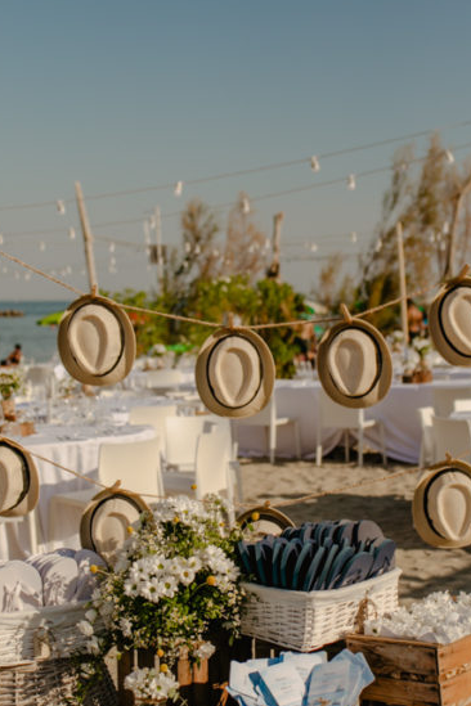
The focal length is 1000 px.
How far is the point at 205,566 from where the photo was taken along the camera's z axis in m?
2.90

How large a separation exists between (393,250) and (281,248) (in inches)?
111

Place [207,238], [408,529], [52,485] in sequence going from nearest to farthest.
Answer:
[52,485] < [408,529] < [207,238]

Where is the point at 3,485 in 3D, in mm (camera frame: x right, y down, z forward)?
(-806, 460, 3440)

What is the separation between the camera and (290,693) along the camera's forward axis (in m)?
2.72

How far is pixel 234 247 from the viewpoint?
24.4 metres

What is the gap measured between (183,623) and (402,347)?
28.0ft

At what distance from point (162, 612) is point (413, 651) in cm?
71

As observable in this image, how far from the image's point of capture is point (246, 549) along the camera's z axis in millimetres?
3092

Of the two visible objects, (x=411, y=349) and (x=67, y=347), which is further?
(x=411, y=349)

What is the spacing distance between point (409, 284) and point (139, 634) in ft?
60.0

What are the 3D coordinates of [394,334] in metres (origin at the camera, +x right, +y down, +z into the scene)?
(1.92, -0.22, 12.09)

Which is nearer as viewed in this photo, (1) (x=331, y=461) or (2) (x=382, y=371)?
(2) (x=382, y=371)

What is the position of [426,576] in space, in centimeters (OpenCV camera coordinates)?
(109, 128, 571)

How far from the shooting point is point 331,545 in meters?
3.06

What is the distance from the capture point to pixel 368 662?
2872 mm

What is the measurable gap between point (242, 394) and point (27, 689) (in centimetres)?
117

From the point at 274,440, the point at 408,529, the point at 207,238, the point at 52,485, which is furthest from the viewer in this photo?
the point at 207,238

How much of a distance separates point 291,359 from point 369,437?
2.08m

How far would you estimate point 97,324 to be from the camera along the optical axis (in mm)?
3299

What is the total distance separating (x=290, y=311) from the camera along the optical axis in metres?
13.9

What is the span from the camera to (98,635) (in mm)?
3013

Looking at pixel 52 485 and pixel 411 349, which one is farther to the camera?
pixel 411 349
